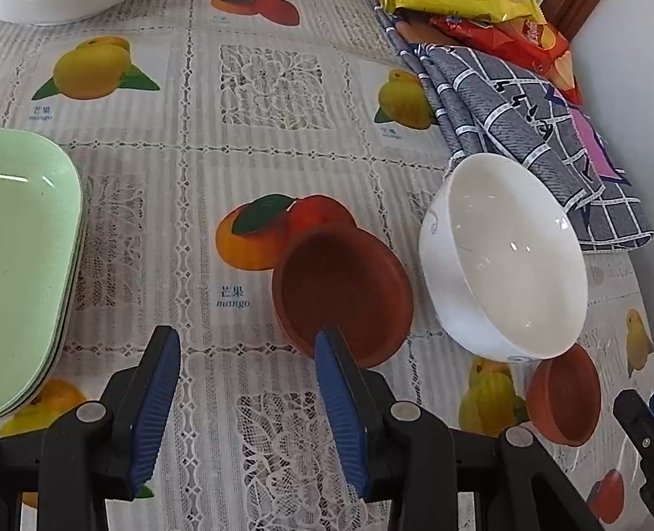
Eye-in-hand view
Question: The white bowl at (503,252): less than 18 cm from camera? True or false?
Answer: False.

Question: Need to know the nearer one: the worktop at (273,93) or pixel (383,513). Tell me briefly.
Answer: pixel (383,513)

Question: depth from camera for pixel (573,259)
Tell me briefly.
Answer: 22.5 cm or so.

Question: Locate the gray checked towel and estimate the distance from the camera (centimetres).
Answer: (511,111), 25.8 cm

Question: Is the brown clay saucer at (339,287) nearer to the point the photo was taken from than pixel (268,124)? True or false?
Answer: True.

